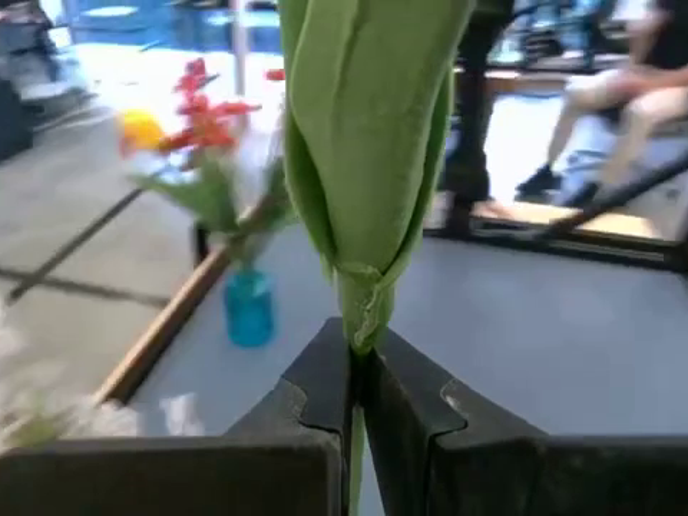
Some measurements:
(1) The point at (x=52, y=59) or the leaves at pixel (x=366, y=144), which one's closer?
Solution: Of the leaves at pixel (x=366, y=144) and the point at (x=52, y=59), the one in front from the camera's view is the leaves at pixel (x=366, y=144).
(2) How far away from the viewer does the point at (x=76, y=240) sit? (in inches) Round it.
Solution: From the lens, the point at (x=76, y=240) is about 91in away.
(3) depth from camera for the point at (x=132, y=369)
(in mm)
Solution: The point at (x=132, y=369) lies at roughly 557mm from the camera.
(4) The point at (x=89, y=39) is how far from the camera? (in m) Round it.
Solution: The range from the camera to the point at (x=89, y=39) is 4.58m.
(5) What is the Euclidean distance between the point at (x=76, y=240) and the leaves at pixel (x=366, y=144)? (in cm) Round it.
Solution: The segment joining the point at (x=76, y=240) and the leaves at pixel (x=366, y=144) has a length of 263cm.
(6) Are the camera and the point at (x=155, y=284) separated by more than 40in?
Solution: yes
